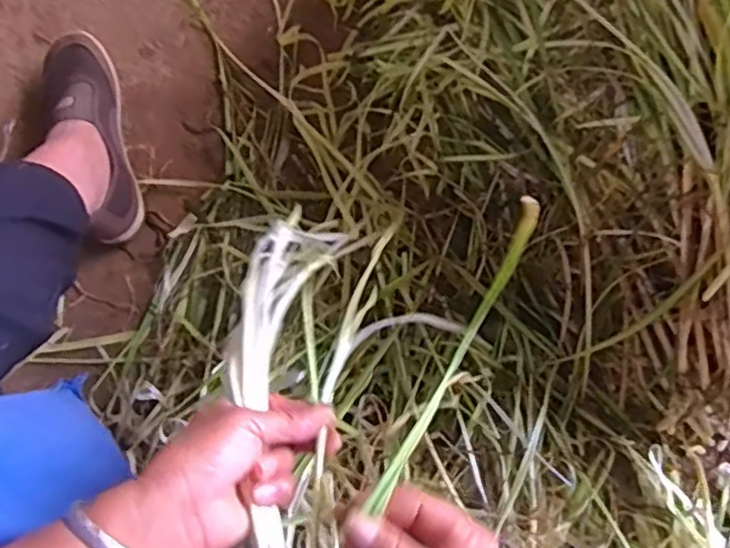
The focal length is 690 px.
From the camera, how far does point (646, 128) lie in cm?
54.6

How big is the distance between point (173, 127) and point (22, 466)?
1.614 ft

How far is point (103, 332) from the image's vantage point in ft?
2.402

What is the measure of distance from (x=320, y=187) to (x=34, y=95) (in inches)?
13.98

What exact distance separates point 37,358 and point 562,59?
59.2 cm

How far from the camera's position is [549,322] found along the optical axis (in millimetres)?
706

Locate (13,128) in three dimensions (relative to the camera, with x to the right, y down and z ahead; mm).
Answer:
(-398, -165, 782)

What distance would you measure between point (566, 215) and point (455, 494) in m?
0.289

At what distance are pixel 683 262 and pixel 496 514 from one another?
0.286 metres

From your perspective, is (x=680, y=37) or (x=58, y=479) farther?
(x=680, y=37)

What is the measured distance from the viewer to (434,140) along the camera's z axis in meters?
0.756

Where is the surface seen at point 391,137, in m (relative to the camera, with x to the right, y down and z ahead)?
(0.029, -0.152, 0.767)

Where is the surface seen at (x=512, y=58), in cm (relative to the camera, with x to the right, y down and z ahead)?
(13.7, -20.0, 64.1)

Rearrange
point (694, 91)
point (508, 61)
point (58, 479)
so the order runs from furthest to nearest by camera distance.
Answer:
point (508, 61) → point (694, 91) → point (58, 479)

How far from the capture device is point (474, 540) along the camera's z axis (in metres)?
0.397

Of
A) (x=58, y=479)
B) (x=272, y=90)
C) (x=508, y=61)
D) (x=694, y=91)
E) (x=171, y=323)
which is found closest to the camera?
(x=58, y=479)

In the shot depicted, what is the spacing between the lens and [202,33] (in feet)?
2.773

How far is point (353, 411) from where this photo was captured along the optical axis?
683 millimetres

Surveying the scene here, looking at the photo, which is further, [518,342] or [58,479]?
[518,342]

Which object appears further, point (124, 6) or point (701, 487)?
point (124, 6)

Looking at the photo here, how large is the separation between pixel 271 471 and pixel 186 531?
0.207 ft

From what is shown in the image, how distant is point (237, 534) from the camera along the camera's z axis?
0.404 meters

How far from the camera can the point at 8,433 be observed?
401mm
